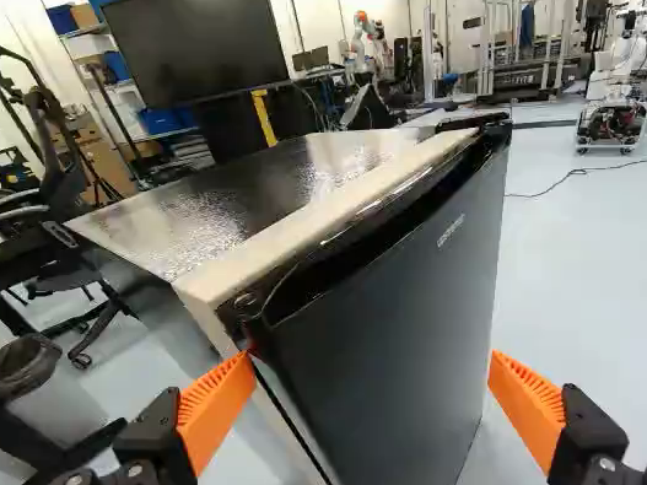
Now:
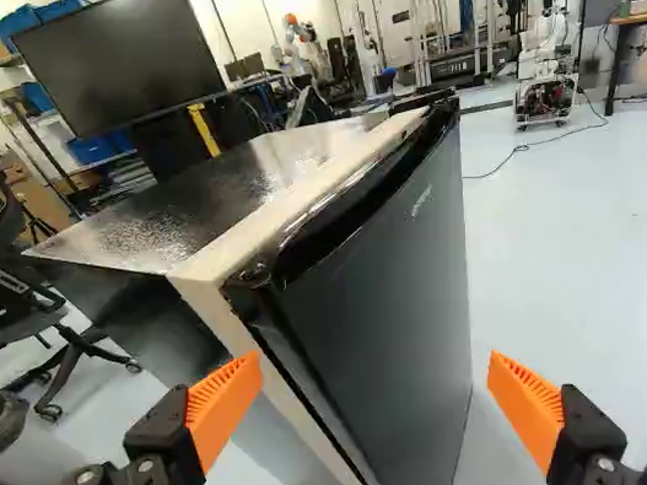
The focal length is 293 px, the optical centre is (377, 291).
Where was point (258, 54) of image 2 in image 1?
[325, 48]
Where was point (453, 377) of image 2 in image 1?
[460, 408]
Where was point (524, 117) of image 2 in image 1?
[587, 139]
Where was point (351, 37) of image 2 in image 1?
[419, 39]
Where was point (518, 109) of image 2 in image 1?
[581, 131]
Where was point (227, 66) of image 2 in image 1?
[294, 57]
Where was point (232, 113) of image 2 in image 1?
[292, 102]
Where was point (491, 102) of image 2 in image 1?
[553, 119]
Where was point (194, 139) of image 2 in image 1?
[253, 123]
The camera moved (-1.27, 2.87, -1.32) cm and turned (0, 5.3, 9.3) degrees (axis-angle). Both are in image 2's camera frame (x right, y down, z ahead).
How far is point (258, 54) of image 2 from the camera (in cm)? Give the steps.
In image 1: (325, 48)
Lens distortion: small
Corrected for the turn = (325, 48) rotated by (0, -5.3, -9.3) degrees = (257, 55)
Disparity in x = 257 − 258 = -1 px, too small to triangulate
Estimated depth ≈ 545.9 cm
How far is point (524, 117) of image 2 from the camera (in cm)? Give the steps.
In image 1: (587, 139)
Lens distortion: small
Corrected for the turn = (587, 139) rotated by (0, -5.3, -9.3) degrees = (523, 119)
Disparity in y = 119 − 117 = 2 px, too small to triangulate
Estimated depth ≈ 278.5 cm
